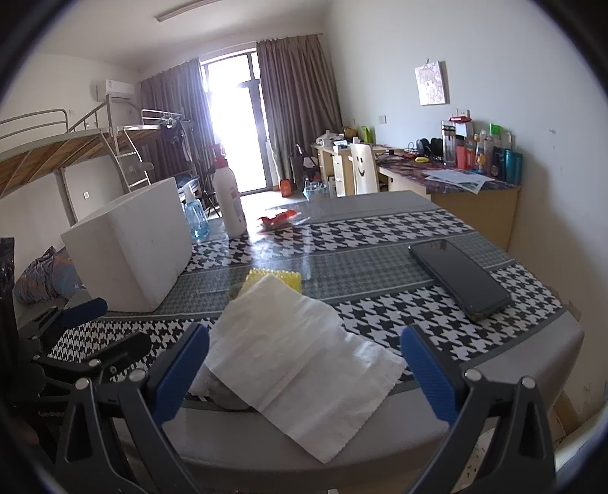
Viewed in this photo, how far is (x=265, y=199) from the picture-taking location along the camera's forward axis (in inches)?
134.87

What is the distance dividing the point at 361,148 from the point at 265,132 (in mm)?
2974

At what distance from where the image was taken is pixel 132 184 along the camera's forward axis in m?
1.666

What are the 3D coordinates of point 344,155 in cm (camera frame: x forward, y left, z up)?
(172.9, -32.4, 83.1)

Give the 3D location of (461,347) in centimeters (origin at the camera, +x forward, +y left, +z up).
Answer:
(17.5, -15.1, -8.5)

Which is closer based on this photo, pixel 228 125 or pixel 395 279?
pixel 395 279

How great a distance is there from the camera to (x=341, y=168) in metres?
1.833

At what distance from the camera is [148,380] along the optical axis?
6.0cm

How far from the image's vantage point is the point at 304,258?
35.8cm

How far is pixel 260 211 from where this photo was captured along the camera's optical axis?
1.956ft

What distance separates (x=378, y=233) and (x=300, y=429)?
34.2 cm

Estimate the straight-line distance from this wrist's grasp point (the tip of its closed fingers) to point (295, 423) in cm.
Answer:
9.1

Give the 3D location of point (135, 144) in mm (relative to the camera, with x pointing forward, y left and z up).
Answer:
(2420, 2465, 1673)

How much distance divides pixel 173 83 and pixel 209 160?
1.661 meters

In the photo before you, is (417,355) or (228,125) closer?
(417,355)

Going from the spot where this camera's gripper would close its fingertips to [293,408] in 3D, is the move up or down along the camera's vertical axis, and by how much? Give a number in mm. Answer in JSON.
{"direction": "down", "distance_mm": 82}

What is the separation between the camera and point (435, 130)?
1175mm

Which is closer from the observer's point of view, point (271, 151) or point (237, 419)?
point (237, 419)

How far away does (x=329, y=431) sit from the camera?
138 millimetres

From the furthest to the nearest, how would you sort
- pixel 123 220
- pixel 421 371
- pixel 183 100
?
pixel 183 100
pixel 123 220
pixel 421 371

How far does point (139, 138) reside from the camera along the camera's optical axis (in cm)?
219.6

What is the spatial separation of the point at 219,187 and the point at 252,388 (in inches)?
14.77

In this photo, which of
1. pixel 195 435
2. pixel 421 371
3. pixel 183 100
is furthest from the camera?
pixel 183 100

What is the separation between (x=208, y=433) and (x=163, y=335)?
5.97 inches

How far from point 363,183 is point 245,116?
3.115 meters

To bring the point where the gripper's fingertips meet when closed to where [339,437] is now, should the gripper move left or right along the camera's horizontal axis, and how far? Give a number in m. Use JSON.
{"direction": "right", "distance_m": 0.025}

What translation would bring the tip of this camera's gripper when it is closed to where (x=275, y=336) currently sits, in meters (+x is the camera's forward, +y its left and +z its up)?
(0.060, 0.025, -0.029)
